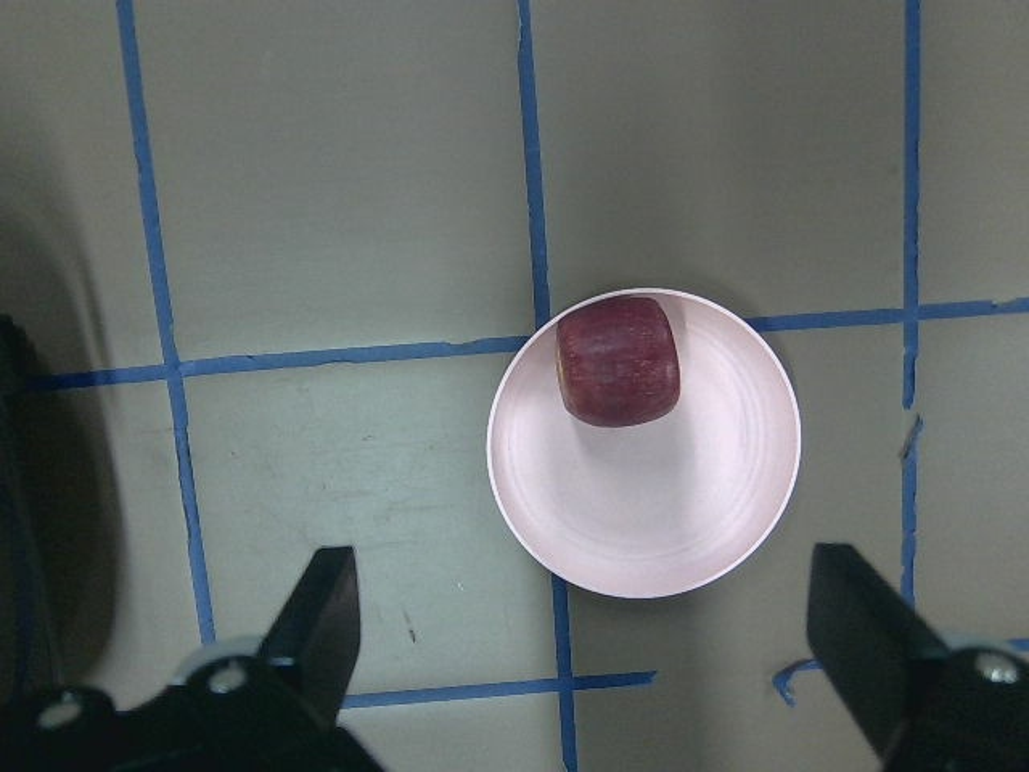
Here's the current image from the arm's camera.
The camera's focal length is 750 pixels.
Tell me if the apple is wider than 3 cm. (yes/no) Yes.
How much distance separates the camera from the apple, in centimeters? 40.6 cm.
